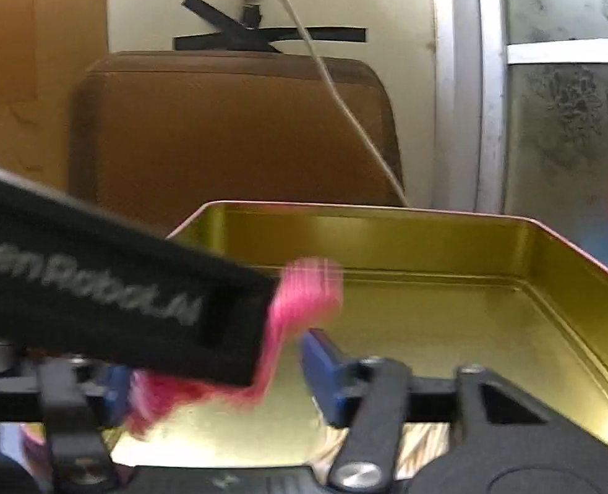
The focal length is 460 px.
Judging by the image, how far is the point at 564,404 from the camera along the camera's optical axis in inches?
9.89

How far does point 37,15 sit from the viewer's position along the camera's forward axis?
419 mm

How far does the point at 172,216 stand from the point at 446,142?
0.361 meters

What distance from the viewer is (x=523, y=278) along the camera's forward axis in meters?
0.403

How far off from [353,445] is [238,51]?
1.658 ft

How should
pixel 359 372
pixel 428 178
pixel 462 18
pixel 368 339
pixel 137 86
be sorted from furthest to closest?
pixel 428 178
pixel 462 18
pixel 137 86
pixel 368 339
pixel 359 372

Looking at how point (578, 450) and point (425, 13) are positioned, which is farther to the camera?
point (425, 13)

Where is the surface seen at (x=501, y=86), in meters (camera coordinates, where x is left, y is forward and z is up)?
(-0.250, 0.509, 0.191)

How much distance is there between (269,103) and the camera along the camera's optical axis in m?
0.485

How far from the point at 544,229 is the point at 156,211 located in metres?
0.390

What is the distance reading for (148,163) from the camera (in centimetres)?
47.1

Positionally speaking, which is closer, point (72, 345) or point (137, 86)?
point (72, 345)

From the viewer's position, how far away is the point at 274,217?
407 millimetres

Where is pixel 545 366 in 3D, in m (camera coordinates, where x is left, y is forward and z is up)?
(-0.176, 0.293, -0.085)

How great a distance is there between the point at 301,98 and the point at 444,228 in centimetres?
21.1

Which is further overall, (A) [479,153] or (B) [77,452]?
(A) [479,153]

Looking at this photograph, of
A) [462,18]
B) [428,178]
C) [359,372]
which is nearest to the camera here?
[359,372]

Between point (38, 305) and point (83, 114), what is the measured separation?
1.542 feet

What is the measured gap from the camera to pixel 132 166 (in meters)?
0.470

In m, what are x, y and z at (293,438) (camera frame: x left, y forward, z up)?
(0.003, 0.227, -0.099)

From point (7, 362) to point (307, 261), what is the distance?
0.266 metres

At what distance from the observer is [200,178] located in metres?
0.482

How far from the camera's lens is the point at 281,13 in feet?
1.636
